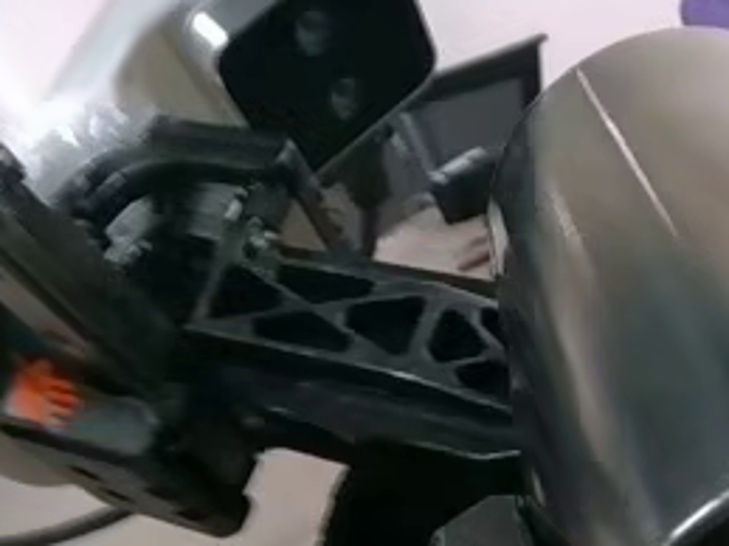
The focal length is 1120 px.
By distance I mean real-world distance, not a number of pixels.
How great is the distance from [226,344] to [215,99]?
0.052m

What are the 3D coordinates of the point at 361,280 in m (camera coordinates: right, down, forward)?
(0.000, 0.001, 0.158)

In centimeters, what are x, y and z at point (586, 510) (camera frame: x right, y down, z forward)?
(1.5, 1.6, 7.4)

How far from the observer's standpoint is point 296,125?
196 millimetres

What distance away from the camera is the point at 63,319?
5.55 inches

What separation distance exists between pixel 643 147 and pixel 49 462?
113 mm

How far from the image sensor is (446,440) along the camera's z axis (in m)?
0.136

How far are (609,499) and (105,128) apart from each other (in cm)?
13.1

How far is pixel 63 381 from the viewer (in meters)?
0.165

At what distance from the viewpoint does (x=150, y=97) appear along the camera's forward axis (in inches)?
7.53

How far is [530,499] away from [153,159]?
0.329 ft

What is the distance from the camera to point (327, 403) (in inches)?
5.76

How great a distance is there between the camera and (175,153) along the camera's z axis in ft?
0.557

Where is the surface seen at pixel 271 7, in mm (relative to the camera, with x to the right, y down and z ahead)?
(-14, -42, 185)

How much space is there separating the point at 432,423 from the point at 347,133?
0.255 feet

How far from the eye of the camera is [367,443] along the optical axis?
14.3 centimetres

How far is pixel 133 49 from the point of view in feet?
0.625
